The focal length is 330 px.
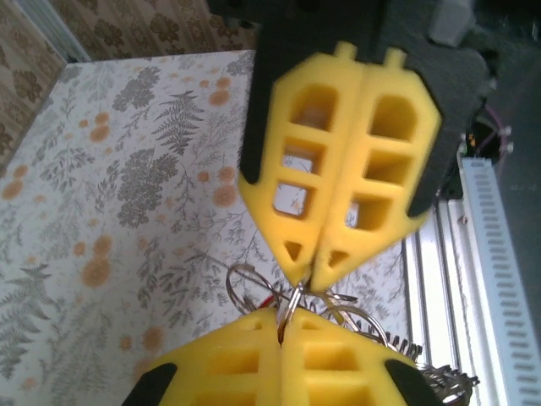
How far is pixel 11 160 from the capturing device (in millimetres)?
633

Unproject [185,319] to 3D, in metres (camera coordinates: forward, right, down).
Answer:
(0.429, -0.115, 0.151)

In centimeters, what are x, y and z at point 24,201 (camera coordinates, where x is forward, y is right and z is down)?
(57.3, -43.8, -0.3)

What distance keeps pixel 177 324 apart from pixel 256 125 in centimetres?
40.7

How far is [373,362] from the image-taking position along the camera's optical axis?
2.48 inches

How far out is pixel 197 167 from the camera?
0.548 meters

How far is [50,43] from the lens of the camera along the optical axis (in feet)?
2.481

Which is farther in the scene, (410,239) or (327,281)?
(410,239)

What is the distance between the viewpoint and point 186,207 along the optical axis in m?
0.512

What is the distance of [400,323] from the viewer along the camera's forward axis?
386mm

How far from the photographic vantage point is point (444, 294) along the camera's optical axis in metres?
0.393

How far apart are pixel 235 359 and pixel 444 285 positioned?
1.299 feet

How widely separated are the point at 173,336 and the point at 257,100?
16.25 inches

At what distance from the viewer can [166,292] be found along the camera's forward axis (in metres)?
0.451

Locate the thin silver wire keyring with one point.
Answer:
(294, 296)

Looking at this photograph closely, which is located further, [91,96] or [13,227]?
[91,96]

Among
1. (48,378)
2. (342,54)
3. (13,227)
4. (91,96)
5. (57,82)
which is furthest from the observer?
(57,82)
